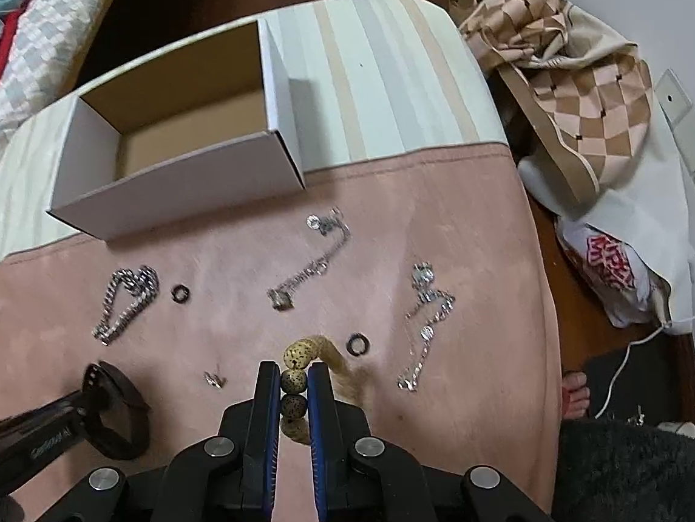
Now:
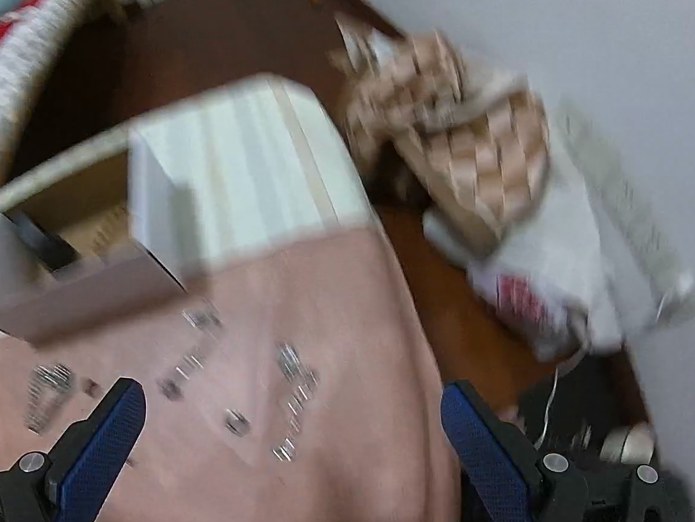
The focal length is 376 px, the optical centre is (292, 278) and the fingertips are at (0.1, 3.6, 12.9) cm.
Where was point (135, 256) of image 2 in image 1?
[255, 135]
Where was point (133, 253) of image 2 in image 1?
[253, 131]
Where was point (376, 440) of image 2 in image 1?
[505, 384]
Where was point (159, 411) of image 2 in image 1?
[264, 326]
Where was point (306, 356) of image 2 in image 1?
[440, 280]
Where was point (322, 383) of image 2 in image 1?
[455, 311]
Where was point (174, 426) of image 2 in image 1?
[284, 343]
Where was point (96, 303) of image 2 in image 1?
[197, 194]
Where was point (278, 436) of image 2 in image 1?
[403, 364]
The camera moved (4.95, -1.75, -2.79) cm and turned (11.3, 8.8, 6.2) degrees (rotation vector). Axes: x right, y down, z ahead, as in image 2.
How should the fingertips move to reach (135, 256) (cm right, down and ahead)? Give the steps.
Same point in image 1: (255, 135)
Lens distortion: too large to triangulate
Depth by eye ≈ 22.9 cm
Right of the camera ≈ -10.3 cm
Down from the camera ≈ -1.4 cm
From the fingertips = (right, down, depth) - fingertips = (-10.3, -1.4, 22.9) - (0.1, 3.6, 12.9) = (-10.4, -5.0, 10.0) cm
Is that point where the fingertips would close? no
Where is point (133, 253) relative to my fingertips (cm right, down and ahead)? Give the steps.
Same point in image 1: (253, 131)
Lens distortion: too large to triangulate
Depth by eye ≈ 22.6 cm
Right of the camera ≈ -10.3 cm
Down from the camera ≈ -1.6 cm
From the fingertips = (right, down, depth) - fingertips = (-10.3, -1.6, 22.6) - (0.1, 3.6, 12.9) = (-10.4, -5.2, 9.7) cm
Is that point where the fingertips would close? no
